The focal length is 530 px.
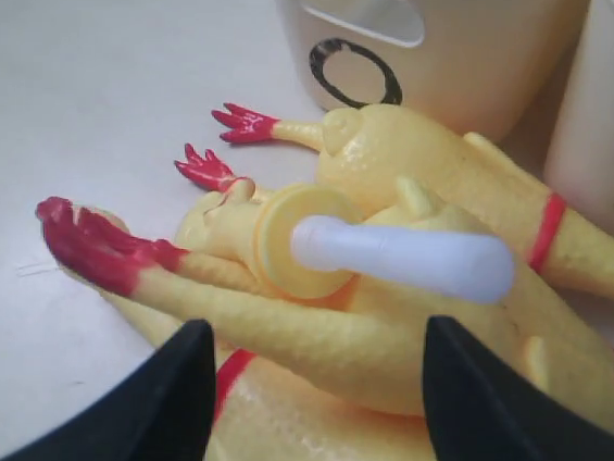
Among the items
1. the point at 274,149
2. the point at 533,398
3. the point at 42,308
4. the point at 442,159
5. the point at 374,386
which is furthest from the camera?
the point at 274,149

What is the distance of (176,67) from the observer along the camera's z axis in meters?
0.412

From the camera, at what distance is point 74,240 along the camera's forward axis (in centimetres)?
17.7

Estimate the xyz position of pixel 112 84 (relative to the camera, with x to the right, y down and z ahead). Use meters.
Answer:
(-0.149, -0.112, 0.413)

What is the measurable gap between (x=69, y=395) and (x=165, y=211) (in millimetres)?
117

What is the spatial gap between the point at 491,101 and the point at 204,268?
177mm

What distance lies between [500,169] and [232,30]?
260 mm

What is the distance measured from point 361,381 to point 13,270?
0.258 meters

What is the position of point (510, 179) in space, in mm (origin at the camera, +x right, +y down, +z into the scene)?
(98, -24, 255)

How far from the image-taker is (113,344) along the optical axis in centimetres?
30.3

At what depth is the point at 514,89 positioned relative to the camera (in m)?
0.279

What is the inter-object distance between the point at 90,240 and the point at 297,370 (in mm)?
81

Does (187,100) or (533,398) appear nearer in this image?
(533,398)

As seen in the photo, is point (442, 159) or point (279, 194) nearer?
point (279, 194)

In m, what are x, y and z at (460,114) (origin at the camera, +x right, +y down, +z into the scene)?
(0.083, -0.063, 0.287)

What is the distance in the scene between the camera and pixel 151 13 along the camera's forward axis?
1.479 ft

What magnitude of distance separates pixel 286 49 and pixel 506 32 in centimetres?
20.4

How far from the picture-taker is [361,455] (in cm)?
18.8

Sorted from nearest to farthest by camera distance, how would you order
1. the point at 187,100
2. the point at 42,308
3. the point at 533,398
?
1. the point at 533,398
2. the point at 42,308
3. the point at 187,100

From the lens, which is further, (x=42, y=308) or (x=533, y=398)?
(x=42, y=308)

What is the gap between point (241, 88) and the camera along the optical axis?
15.32 inches

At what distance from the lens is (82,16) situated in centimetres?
46.3

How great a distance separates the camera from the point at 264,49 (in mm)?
407
